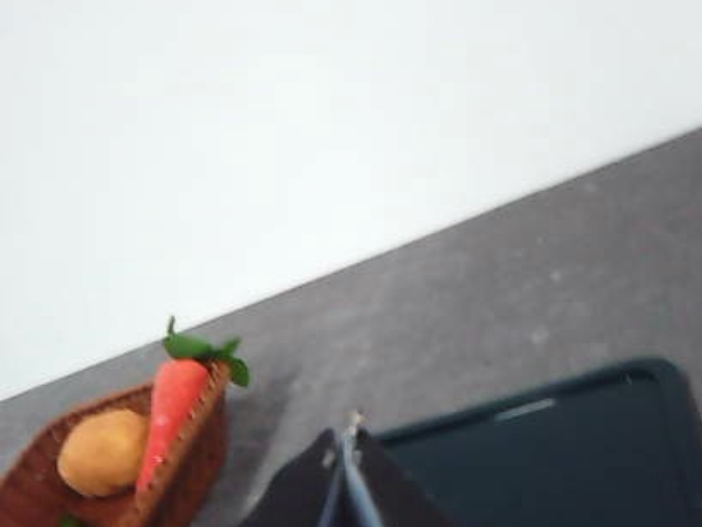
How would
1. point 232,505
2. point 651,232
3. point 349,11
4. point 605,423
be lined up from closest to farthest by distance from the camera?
point 605,423 → point 232,505 → point 651,232 → point 349,11

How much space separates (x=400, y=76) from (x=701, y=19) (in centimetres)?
24.8

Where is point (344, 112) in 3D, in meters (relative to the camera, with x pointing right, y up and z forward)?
(-0.007, 0.142, 0.733)

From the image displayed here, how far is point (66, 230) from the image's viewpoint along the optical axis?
33.52 inches

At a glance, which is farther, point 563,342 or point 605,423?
point 563,342

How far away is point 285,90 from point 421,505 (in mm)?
667

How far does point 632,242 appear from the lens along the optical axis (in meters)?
0.572

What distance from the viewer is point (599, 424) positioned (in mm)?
421

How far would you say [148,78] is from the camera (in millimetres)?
756

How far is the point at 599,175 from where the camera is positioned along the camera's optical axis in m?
0.708

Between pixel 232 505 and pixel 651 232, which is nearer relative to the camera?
pixel 232 505

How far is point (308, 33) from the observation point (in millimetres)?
708

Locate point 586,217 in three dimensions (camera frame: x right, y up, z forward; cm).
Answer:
(19.5, 3.8, 64.7)

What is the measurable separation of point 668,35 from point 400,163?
9.84 inches

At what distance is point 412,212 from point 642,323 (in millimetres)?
320

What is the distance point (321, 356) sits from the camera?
66.1 cm

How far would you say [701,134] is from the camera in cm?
68.3
